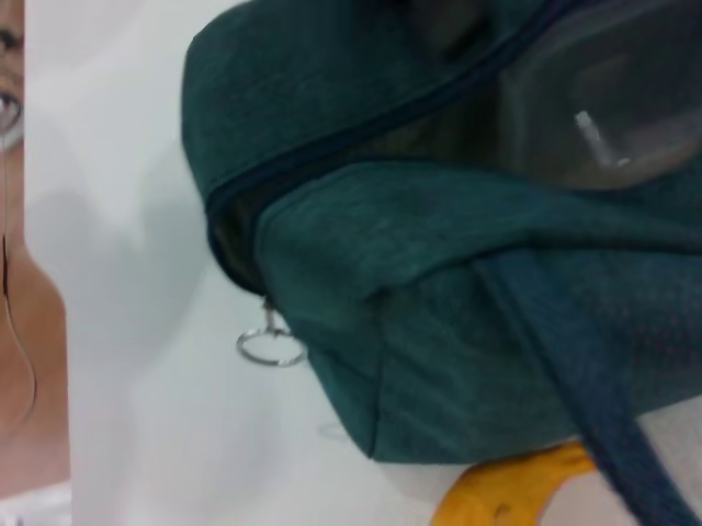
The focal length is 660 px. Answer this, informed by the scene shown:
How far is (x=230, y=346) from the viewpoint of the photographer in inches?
13.71

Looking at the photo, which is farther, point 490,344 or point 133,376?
point 133,376

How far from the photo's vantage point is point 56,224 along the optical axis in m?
0.411

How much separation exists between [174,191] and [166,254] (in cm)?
4.4

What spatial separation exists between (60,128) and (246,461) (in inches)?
10.51

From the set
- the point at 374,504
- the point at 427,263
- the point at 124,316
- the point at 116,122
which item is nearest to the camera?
the point at 427,263

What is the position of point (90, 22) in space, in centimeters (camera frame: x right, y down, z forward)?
(-19.4, -17.6, 48.5)

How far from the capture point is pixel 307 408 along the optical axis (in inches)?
12.84

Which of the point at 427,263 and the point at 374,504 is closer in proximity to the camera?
the point at 427,263

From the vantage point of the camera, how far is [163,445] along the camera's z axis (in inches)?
12.94

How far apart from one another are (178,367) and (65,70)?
25.1 centimetres

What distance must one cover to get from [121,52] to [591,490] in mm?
404

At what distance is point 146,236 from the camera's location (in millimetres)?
396

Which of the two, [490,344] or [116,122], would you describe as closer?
[490,344]

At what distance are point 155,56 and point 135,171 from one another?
94 millimetres

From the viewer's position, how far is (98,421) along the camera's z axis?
0.340m

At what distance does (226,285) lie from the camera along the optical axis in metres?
0.370

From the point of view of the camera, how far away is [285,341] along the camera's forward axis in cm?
34.2

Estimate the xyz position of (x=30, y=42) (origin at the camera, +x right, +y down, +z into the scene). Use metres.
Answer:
(-0.239, -0.163, 0.489)

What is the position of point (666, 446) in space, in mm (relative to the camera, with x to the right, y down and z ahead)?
(130, 76, 283)

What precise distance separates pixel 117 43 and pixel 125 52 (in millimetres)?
12

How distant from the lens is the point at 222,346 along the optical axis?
1.145ft

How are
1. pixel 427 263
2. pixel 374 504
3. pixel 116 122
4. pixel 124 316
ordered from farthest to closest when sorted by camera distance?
pixel 116 122 > pixel 124 316 > pixel 374 504 > pixel 427 263
